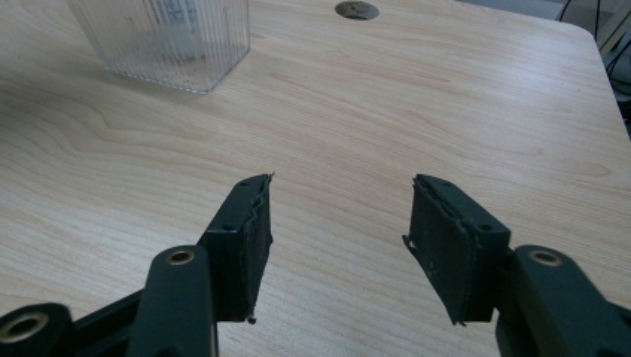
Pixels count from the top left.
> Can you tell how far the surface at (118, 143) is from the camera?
21.3 centimetres
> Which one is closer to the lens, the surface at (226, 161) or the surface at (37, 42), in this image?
The surface at (226, 161)
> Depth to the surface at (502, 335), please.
7.0 centimetres
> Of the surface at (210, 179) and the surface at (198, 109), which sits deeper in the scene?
The surface at (198, 109)
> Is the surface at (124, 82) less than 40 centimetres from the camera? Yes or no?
Yes
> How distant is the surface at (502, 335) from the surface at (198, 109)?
22.8 centimetres
